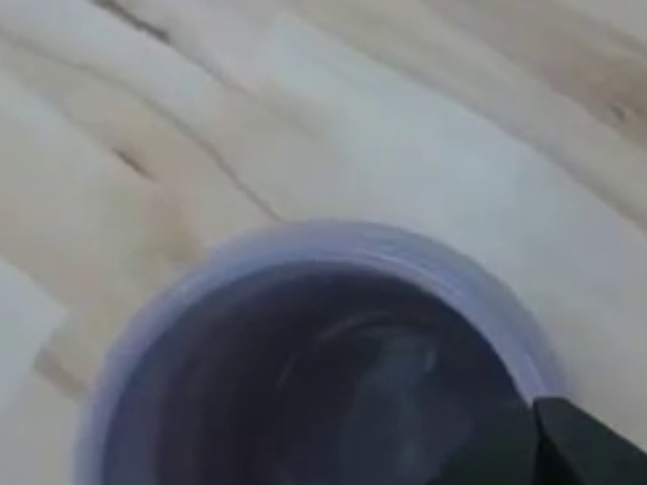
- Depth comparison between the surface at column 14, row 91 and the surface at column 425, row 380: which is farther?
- The surface at column 14, row 91
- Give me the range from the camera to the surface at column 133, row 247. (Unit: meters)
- About 0.261 metres
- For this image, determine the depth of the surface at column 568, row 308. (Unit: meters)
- About 0.232 metres
